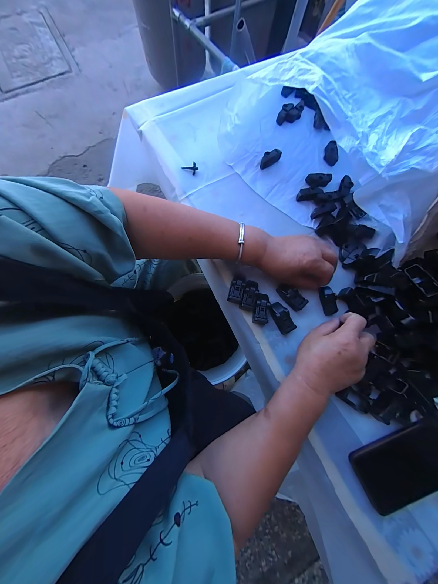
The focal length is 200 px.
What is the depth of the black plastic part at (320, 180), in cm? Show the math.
Endpoints: (305, 181), (332, 179)
Real size ≈ 5.1 cm
Size in pixels = √((332 - 305)² + (181 - 179)²) = 27 px
Distance from the camera = focal length · real size / size in pixels = 200 · 5.1 / 27 = 37.8 cm
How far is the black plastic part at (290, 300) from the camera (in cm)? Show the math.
Endpoints: (279, 285), (303, 308)
Real size ≈ 5.4 cm
Size in pixels = √((303 - 279)² + (308 - 285)²) = 33 px
Distance from the camera = focal length · real size / size in pixels = 200 · 5.4 / 33 = 32.7 cm
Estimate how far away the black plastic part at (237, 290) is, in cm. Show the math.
Endpoints: (239, 279), (233, 303)
Real size ≈ 4.0 cm
Size in pixels = √((239 - 233)² + (303 - 279)²) = 25 px
Distance from the camera = focal length · real size / size in pixels = 200 · 4.0 / 25 = 32.0 cm
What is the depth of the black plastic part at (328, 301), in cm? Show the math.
Endpoints: (324, 286), (333, 315)
Real size ≈ 5.0 cm
Size in pixels = √((333 - 324)² + (315 - 286)²) = 30 px
Distance from the camera = focal length · real size / size in pixels = 200 · 5.0 / 30 = 33.3 cm
